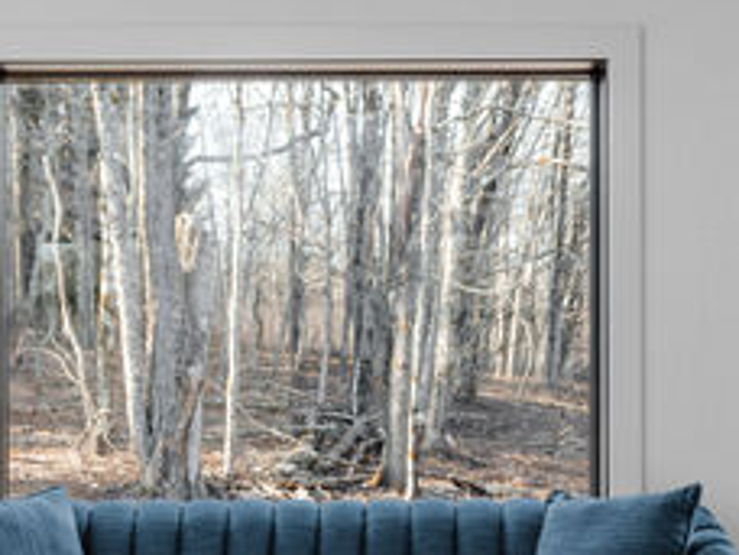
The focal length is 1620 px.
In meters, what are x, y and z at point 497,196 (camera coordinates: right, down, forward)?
(0.38, -0.24, 4.83)

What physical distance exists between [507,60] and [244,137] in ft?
2.65

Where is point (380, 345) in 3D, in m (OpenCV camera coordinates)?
(0.03, 0.20, 4.82)

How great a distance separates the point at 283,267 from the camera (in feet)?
15.9

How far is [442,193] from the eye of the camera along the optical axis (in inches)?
191

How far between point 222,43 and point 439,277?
92 centimetres

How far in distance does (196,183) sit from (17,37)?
65 centimetres

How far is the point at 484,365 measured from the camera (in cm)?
482

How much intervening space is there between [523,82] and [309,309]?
0.92 m

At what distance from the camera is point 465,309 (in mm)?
4822

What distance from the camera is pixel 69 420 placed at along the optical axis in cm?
482

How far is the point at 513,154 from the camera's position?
190 inches

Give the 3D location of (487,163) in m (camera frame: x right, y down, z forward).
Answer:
(0.35, -0.33, 4.83)

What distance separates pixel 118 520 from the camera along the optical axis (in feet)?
14.4

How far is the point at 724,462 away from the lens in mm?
4576

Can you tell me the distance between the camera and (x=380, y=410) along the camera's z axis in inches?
190

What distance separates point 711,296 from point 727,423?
36 centimetres

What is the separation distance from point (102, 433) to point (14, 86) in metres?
1.05
